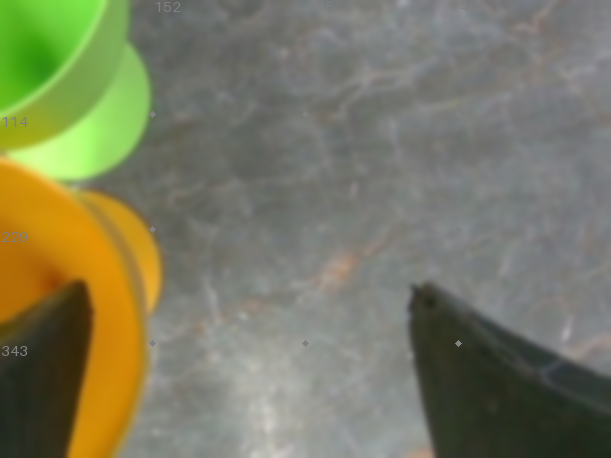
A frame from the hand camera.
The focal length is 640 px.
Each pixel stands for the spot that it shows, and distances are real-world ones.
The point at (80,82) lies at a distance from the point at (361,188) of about 18.5 centimetres.
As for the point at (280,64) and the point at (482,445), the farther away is the point at (280,64).
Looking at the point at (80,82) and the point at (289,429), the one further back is the point at (289,429).
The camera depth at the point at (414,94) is 31.1 centimetres.
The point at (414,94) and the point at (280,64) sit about 6.6 centimetres from each other.
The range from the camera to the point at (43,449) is 11.1 centimetres.
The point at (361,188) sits 30.6 centimetres from the camera.
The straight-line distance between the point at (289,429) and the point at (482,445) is 20.7 centimetres.
